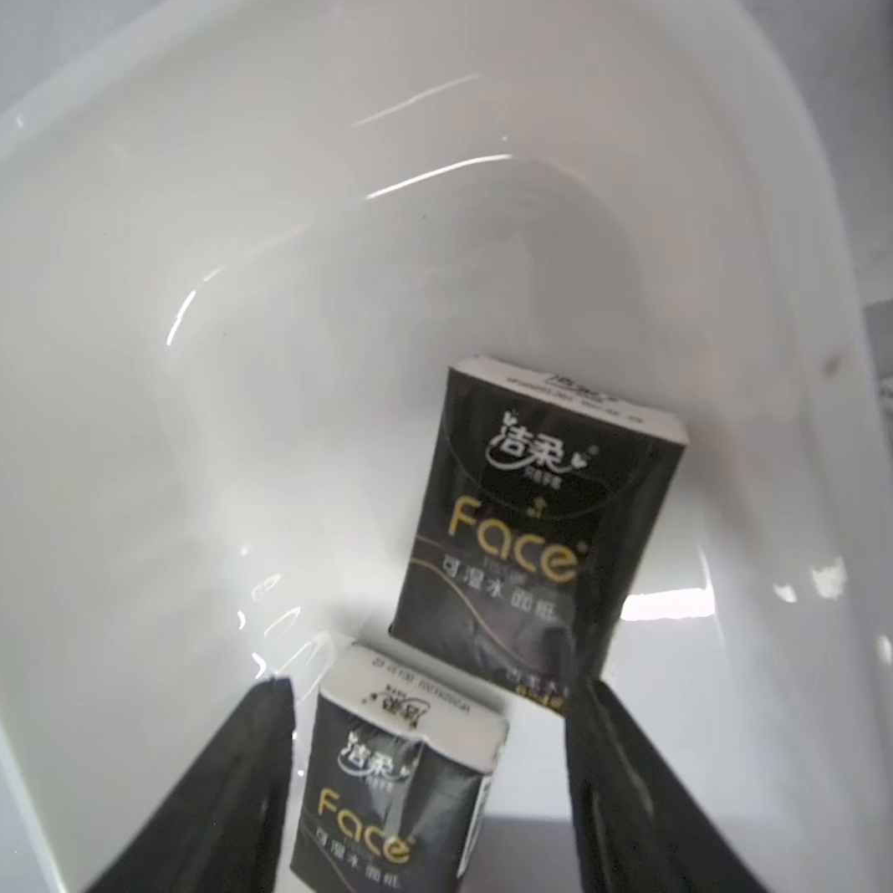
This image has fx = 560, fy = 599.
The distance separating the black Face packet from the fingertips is 60 mm.
